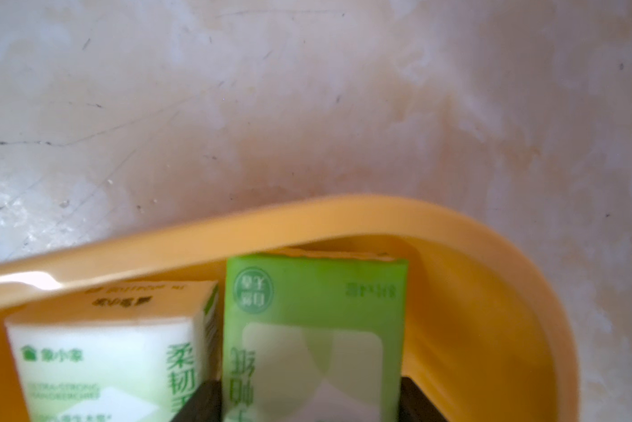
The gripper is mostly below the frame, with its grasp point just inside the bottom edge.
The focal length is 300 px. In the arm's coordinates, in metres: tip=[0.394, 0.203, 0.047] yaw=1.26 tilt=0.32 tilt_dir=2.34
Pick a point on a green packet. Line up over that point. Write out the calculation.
Green packet: pixel (313, 306)
Spot straight below the gripper: (302, 406)
Offset right in the picture ≈ 0.000 m
Offset up in the picture ≈ 0.037 m
Picture right, in the arm's axes = (cos(yaw), sin(yaw)) = (cos(1.26), sin(1.26)) = (0.306, 0.952)
Picture up, in the arm's axes = (-sin(yaw), cos(yaw)) = (-0.952, 0.306)
Move = offset right * picture right + offset up * picture up = 0.000 * (0.306, 0.952) + 0.037 * (-0.952, 0.306) = (-0.035, 0.011) m
Target = tip + move = (0.394, 0.203) + (-0.035, 0.011) = (0.359, 0.214) m
Length of the move = sqrt((-0.035)^2 + 0.011^2) = 0.037 m
Lined up before moving (within 0.02 m)? 0.037 >= 0.02, so no
